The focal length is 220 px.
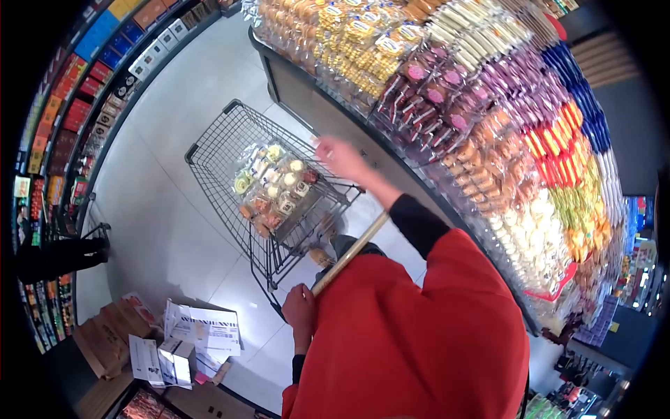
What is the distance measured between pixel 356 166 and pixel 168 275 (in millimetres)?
2047

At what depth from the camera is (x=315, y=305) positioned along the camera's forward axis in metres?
0.56

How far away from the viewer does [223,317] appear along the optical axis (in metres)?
1.46

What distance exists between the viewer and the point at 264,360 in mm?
1543

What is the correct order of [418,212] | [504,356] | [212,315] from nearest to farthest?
[504,356] → [418,212] → [212,315]

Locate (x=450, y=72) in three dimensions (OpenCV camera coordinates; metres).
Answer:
(0.321, -0.437, 0.477)

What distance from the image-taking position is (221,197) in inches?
33.79

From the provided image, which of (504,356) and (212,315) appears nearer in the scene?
(504,356)

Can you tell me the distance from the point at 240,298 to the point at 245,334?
1.125 ft

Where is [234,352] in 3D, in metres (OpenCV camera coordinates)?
(-0.932, 1.145, 1.411)

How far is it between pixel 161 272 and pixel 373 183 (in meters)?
2.19

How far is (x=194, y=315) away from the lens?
1348mm

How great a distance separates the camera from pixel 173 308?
1275 mm

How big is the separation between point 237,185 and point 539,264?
58.81 inches

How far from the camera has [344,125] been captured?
1.03m

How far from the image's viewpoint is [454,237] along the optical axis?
0.35 meters

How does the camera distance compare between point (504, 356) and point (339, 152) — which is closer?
point (504, 356)

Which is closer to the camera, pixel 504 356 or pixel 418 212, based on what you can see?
pixel 504 356

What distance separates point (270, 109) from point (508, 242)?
176.4 centimetres

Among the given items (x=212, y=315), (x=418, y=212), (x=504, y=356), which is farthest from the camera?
(x=212, y=315)

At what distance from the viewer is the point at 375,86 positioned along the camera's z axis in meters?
0.60

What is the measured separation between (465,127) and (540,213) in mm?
482

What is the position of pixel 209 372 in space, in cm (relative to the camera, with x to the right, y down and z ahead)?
(-120.2, 138.3, 126.9)
